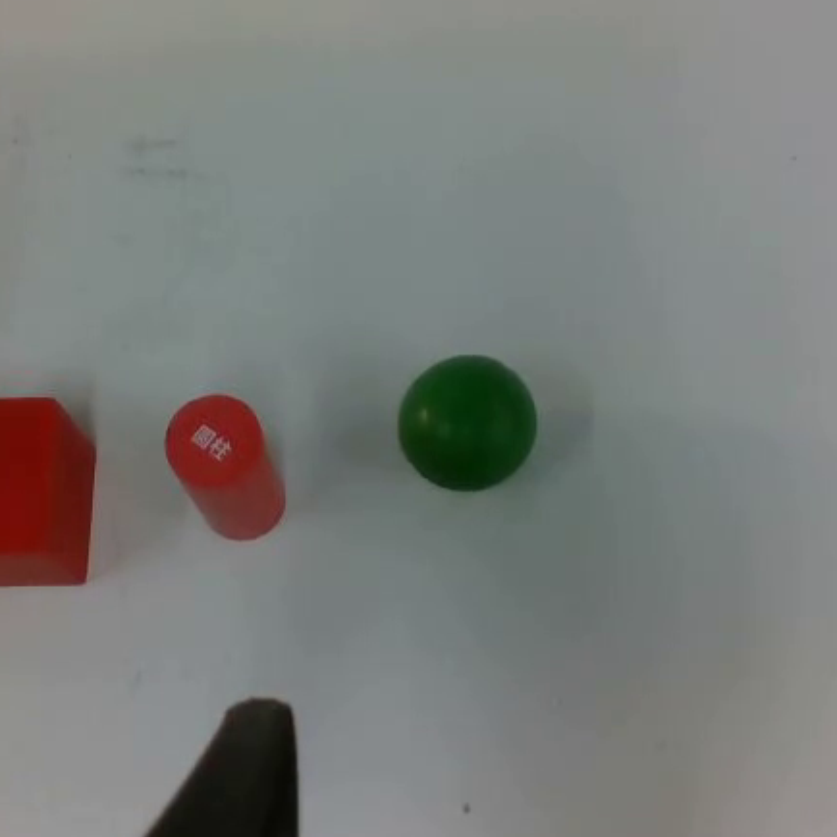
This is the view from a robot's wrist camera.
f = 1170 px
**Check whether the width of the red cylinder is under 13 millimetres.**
Nope.

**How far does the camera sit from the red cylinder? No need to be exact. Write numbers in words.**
Three hundred forty-three millimetres.

